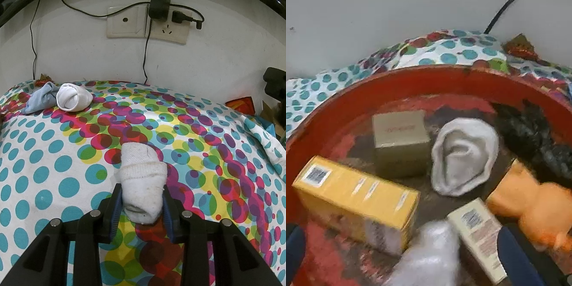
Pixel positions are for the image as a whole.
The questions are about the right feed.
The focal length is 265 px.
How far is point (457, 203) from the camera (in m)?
0.22
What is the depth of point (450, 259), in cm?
15.7
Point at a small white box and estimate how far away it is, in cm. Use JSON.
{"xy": [477, 236], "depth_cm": 17.1}
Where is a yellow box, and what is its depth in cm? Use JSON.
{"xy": [355, 202], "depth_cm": 16.7}
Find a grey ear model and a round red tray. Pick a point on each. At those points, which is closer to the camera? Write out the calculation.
Grey ear model: at (462, 155), depth ≈ 20.0 cm
Round red tray: at (299, 155), depth ≈ 23.5 cm
Compare the depths: 20.0 < 23.5
Answer: grey ear model
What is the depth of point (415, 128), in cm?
22.4
